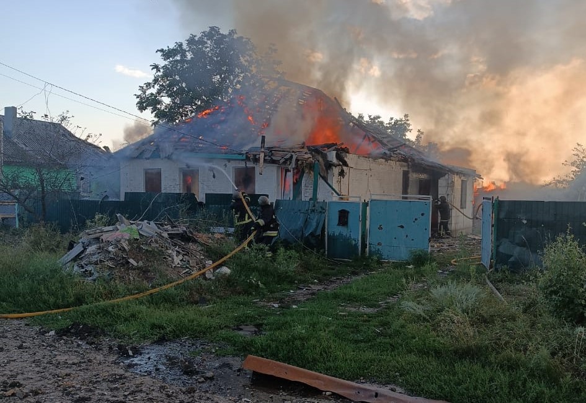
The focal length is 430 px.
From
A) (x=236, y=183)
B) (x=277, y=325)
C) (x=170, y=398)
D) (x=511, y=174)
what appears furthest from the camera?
(x=511, y=174)

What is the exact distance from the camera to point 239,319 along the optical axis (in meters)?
6.07

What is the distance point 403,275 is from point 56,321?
21.1 feet

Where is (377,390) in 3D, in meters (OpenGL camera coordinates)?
(0.73, -1.64, -3.71)

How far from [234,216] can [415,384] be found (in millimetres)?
8106

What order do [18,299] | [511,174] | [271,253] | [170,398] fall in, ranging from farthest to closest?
1. [511,174]
2. [271,253]
3. [18,299]
4. [170,398]

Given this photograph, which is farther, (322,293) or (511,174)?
(511,174)

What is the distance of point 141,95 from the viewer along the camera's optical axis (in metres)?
23.1

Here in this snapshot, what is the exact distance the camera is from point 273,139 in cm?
1761

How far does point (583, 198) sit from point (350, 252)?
20.1 meters

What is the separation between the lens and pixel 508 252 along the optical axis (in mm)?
9031

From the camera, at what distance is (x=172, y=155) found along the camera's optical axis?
16578mm

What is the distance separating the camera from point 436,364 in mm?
4211

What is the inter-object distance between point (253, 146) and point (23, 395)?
12.7 meters

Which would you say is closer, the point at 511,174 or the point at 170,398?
the point at 170,398

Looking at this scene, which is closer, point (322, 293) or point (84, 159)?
point (322, 293)

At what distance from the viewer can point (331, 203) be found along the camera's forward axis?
11.9 m

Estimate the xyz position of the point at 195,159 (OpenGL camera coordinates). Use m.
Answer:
(-3.72, 1.60, -16.39)

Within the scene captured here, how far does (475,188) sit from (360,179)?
15345mm

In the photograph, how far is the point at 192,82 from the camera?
22.8 metres

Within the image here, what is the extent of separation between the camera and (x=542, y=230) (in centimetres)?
866

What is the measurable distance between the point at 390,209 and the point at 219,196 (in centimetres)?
539

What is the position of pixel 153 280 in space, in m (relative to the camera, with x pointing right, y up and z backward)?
(-2.50, -1.42, -7.70)
